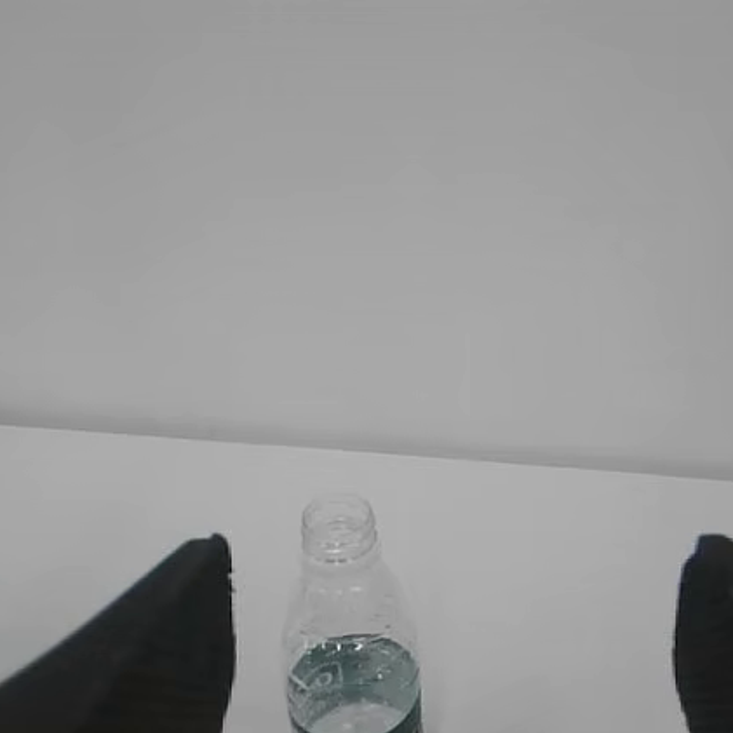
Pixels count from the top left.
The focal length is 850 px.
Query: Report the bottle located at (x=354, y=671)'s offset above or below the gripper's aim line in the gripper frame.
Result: down 6.9in
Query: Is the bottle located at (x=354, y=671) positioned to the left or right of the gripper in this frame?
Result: left
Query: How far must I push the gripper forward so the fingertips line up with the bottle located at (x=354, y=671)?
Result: approx. 6.7in
